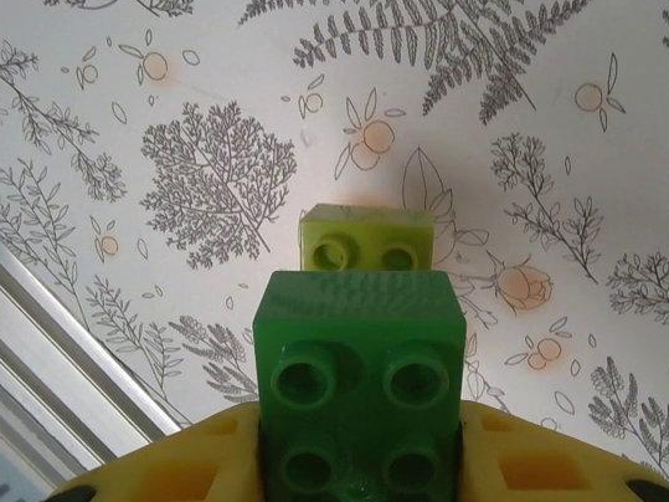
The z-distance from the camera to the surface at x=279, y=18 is 16 centimeters.
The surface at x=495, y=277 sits 17 centimeters from the camera.
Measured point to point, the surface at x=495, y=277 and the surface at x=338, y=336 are 11 centimeters apart.
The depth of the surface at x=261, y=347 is 8 centimeters.
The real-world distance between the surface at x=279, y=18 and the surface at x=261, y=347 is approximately 12 centimeters.
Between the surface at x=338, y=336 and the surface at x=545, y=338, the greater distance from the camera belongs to the surface at x=545, y=338.
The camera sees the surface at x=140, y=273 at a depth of 20 centimeters.
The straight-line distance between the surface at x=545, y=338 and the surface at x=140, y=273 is 16 centimeters.
